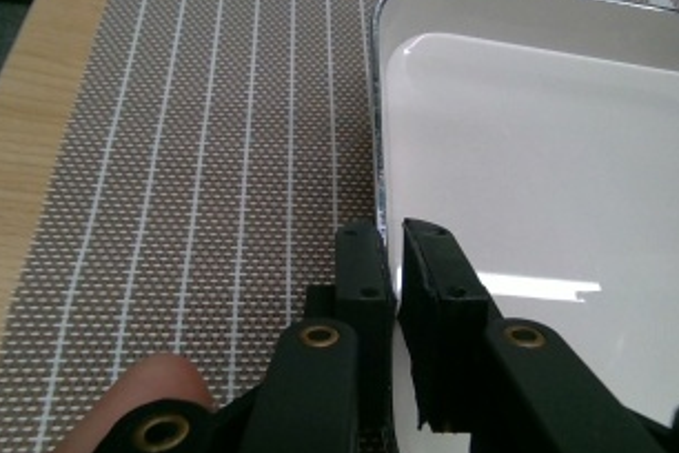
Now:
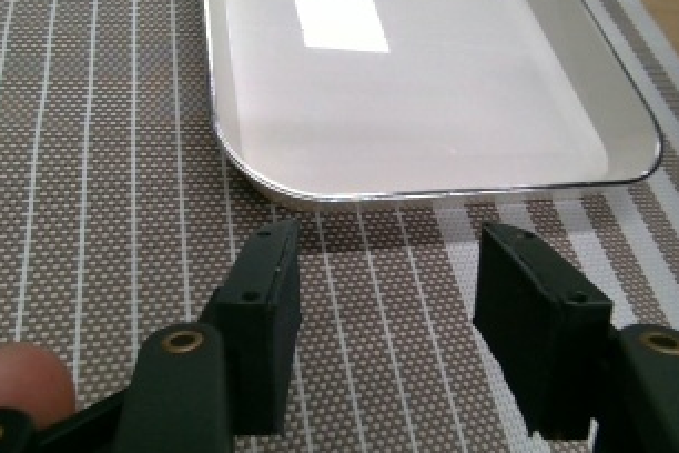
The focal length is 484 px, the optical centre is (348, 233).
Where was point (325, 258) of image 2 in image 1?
out of view
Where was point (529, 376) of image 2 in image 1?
on the gripper
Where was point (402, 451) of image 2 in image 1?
out of view
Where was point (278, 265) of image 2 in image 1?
on the gripper
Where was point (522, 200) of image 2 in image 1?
out of view
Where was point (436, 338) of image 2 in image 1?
out of view
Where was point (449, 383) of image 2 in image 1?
out of view
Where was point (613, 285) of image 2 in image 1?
out of view
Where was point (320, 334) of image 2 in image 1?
out of view
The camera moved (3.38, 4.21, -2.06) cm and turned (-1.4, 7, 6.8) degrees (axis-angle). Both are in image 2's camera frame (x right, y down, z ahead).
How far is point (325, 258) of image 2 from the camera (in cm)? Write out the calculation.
Same point in image 1: out of view, so can't triangulate
Estimated depth ≈ 13.7 cm
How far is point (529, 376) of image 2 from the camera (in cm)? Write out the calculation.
Same point in image 1: it moves with the camera, so can't triangulate
Estimated depth ≈ 8.0 cm
